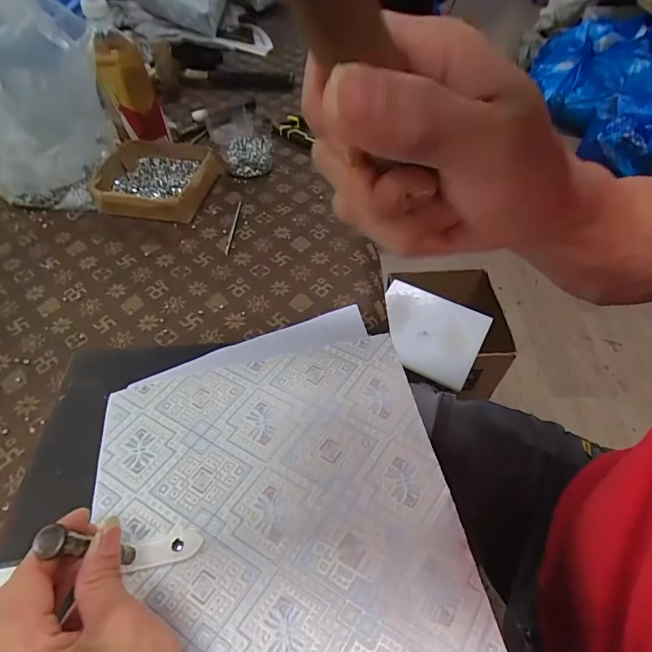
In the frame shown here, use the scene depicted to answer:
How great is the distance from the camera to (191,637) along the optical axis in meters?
0.26

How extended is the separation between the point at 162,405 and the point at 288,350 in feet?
0.40

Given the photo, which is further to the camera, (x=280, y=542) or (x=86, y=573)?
(x=280, y=542)

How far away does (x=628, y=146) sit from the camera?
154.1 centimetres

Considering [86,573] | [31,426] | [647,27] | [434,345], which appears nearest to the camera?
[86,573]

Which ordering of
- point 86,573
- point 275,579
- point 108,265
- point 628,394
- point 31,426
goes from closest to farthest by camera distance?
point 86,573 → point 275,579 → point 31,426 → point 108,265 → point 628,394

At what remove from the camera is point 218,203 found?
1.797 ft

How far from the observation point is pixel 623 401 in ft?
3.67

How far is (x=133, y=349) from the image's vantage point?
1.357ft

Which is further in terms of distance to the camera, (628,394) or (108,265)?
(628,394)

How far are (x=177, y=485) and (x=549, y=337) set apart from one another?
3.737 feet

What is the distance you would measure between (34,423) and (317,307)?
0.932ft

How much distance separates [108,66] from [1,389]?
0.39m

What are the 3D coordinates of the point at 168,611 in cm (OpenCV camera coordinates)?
(-10.4, 18.9, 27.3)

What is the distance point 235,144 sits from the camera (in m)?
0.57

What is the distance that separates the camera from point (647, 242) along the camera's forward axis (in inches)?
10.41

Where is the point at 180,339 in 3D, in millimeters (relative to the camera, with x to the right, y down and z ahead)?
(-149, 14, 422)

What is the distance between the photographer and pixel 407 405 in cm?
35.9

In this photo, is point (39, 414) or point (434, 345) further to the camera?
point (434, 345)

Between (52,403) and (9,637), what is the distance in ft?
0.77

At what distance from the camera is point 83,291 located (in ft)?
1.52

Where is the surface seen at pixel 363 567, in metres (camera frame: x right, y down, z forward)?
(0.026, 0.168, 0.287)

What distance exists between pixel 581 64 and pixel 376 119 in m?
2.68
